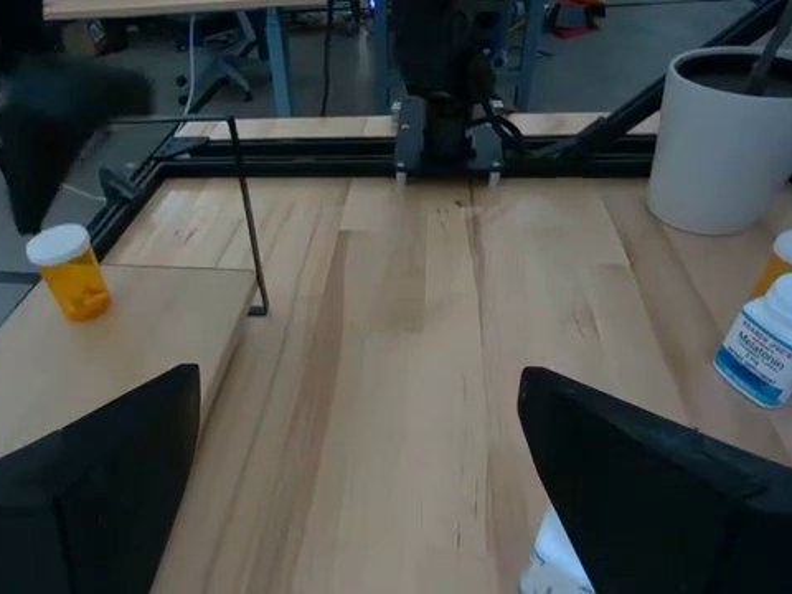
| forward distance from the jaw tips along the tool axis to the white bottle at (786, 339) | 20.9 cm |
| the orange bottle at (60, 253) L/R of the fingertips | Left |
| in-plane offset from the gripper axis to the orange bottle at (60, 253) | Left 19.9 cm, down 4.2 cm |
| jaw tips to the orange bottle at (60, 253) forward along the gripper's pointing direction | 27.4 cm |
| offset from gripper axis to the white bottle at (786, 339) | Right 28.1 cm, down 8.0 cm |
